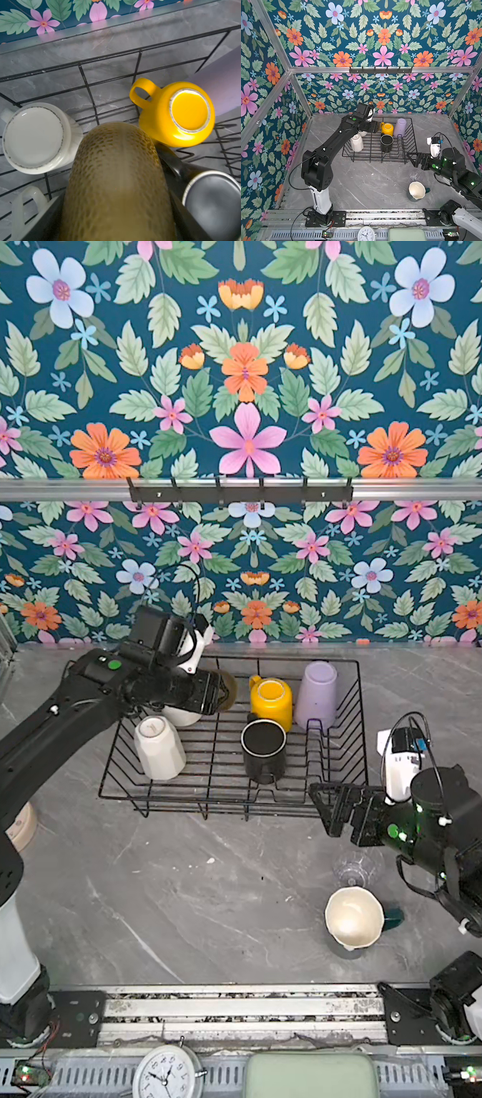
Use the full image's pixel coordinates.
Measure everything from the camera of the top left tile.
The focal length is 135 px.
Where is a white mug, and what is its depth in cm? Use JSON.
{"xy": [33, 137], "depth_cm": 16.1}
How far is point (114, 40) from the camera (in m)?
0.31
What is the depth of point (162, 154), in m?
0.18
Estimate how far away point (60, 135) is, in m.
0.16
